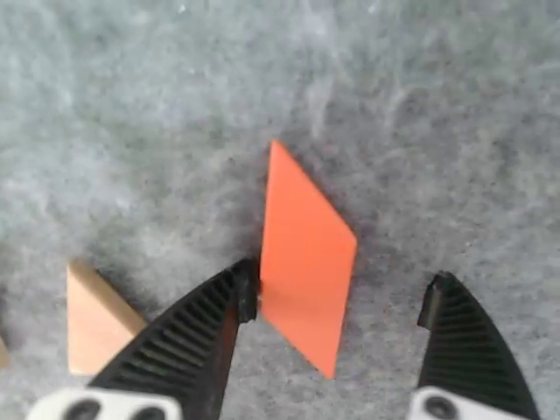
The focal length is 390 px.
Input: Please estimate how far the tan triangle located at (92, 319) lies from the orange parallelogram located at (306, 263).
Output: About 6.6 cm.
Input: Along the viewing direction, how far away is the spot at (67, 383)?
Output: About 13.6 cm.
Input: What distance separates the tan triangle located at (92, 319) from the camera?
Output: About 11.8 cm.
Input: Give me the depth of the spot at (154, 289).
Output: About 12.4 cm.
Input: What is the distance between the camera and the spot at (341, 24)?
Output: About 10.0 cm.
Input: Checking: how far is the spot at (438, 104) from the spot at (154, 289)?
Output: About 10.0 cm.
